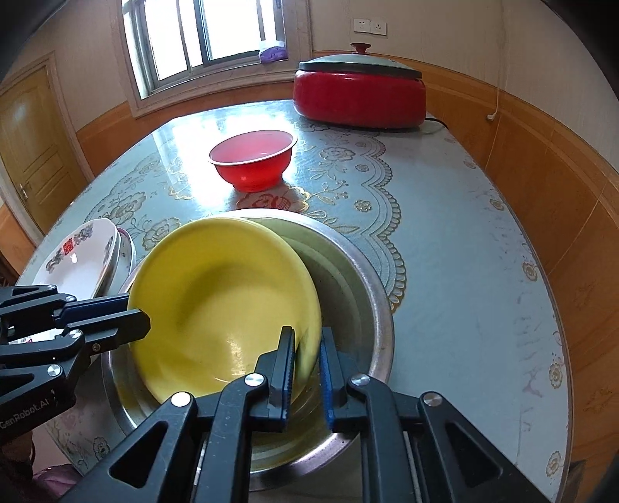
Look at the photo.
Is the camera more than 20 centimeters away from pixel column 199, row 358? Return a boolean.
False
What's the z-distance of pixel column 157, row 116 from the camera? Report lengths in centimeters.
123.4 centimeters.
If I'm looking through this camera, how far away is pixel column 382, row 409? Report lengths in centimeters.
6.2 centimeters.
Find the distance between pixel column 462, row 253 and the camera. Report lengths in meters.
0.207 meters.
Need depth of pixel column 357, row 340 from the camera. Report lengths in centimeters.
12.1 centimeters.
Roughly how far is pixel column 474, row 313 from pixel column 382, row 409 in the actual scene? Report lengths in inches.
6.4 inches.
